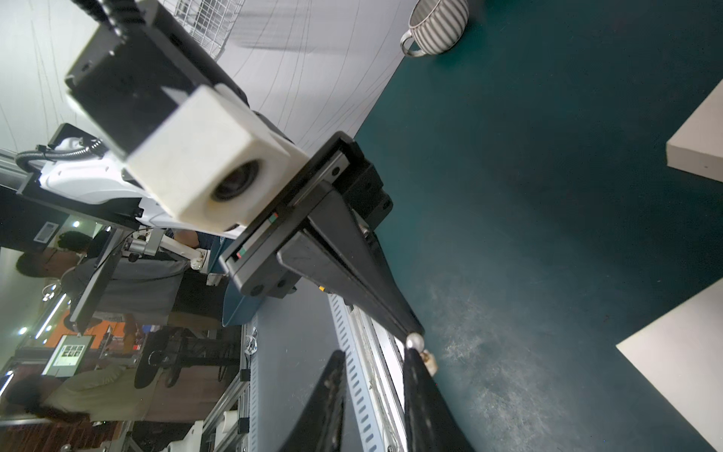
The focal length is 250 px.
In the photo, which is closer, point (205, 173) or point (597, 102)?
point (205, 173)

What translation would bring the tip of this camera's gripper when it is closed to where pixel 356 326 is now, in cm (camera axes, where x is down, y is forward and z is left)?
(11.2, 33.1, 1.4)

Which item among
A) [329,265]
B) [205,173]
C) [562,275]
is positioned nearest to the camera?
[205,173]

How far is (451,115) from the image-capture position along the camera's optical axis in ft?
1.405

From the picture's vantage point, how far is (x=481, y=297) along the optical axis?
0.296 meters

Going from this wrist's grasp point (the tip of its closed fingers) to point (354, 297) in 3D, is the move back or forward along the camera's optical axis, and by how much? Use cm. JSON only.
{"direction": "forward", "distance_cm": 3.0}

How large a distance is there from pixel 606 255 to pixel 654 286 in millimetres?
36

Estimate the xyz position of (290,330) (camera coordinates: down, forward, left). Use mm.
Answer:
(234, 589, 172)

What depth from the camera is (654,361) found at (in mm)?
167

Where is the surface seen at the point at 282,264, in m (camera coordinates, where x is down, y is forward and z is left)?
(0.020, 0.129, 0.042)

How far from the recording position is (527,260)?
27.3 cm

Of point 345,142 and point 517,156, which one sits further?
point 517,156

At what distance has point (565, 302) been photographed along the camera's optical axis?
0.782ft

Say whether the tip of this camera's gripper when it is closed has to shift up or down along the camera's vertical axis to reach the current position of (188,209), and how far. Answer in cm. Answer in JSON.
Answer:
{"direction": "up", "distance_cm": 5.4}

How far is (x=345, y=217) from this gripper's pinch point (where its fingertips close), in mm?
65

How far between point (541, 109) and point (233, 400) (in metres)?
0.892

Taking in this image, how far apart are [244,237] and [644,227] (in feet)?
1.034

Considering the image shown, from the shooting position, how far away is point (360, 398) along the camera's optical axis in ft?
1.225

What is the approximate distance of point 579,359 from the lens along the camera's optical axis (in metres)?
0.219

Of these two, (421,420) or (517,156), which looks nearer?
(421,420)

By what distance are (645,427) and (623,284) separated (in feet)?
0.314

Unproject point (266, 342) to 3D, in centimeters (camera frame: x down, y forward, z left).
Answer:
(29.3, 66.1, 25.7)

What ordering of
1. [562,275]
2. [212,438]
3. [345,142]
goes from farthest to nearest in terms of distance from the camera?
1. [212,438]
2. [562,275]
3. [345,142]

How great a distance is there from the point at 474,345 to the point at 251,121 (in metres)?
0.304

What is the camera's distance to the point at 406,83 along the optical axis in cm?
55.9

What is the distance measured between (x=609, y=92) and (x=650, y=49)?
1.80 inches

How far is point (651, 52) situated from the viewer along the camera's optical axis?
252mm
